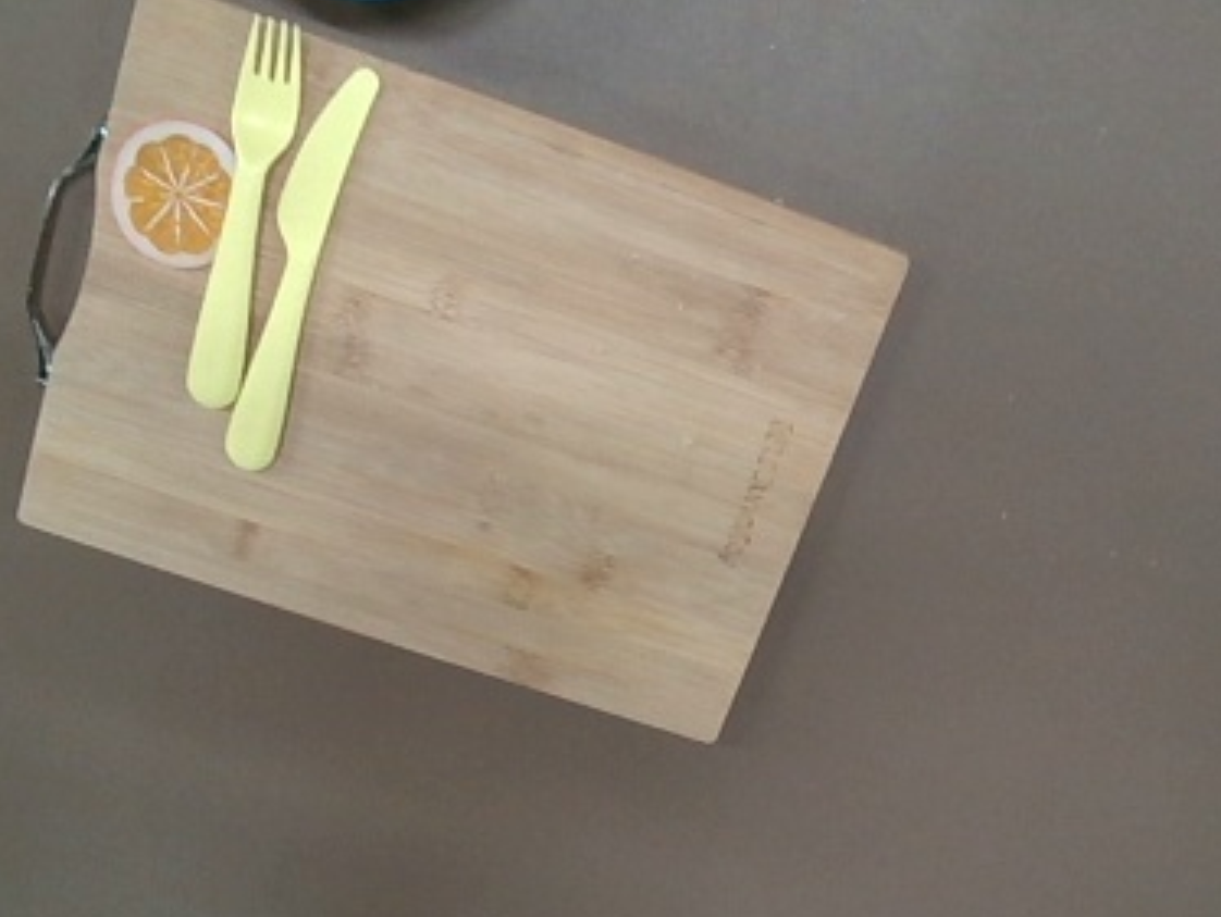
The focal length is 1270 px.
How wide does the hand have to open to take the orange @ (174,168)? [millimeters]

47 mm.

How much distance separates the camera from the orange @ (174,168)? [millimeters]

508 mm.

